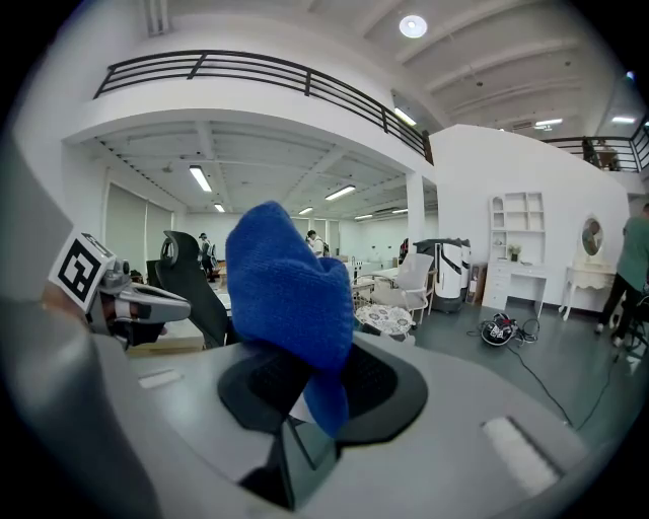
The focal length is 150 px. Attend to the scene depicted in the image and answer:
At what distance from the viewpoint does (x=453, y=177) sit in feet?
8.169

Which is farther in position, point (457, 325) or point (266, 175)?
point (266, 175)

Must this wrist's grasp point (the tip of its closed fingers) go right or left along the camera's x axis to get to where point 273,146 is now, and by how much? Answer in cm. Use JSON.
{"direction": "left", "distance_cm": 85.6}

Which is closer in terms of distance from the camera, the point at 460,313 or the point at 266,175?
the point at 460,313

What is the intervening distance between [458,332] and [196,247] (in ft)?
8.327

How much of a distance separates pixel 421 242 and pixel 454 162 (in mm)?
2244

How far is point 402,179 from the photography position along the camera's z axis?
3.205 m

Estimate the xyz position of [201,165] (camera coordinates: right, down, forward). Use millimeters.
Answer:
(-2435, -1765, 2203)

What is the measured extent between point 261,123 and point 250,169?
174.9 centimetres

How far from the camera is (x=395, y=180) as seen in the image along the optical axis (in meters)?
3.351

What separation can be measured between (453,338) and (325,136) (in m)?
2.798

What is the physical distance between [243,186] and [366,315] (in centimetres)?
415.4

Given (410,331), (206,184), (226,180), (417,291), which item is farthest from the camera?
(226,180)

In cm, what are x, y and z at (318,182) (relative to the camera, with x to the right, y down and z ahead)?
(-21.8, -191.3, 373.0)

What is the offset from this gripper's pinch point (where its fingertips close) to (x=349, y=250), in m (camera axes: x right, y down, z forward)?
(1.052, -0.339, 7.107)

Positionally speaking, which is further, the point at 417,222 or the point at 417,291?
the point at 417,222

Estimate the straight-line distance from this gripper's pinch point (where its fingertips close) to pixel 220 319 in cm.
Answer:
92.2

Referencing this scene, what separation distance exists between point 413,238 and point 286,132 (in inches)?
105.94

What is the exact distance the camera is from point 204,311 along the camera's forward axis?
22.92 inches

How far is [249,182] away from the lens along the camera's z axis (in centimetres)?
339.2

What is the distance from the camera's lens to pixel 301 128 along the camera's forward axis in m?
1.435

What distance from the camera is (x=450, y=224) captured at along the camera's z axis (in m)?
2.660

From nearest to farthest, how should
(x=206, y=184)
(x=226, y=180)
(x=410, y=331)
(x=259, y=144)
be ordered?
(x=410, y=331), (x=259, y=144), (x=206, y=184), (x=226, y=180)

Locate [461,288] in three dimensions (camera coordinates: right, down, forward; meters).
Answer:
(2.349, 0.551, 2.145)

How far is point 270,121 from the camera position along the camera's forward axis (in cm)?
125.6

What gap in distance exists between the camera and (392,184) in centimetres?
344.6

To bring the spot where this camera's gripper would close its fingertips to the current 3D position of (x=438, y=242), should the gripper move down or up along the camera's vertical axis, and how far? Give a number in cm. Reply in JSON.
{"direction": "up", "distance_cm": 25.5}
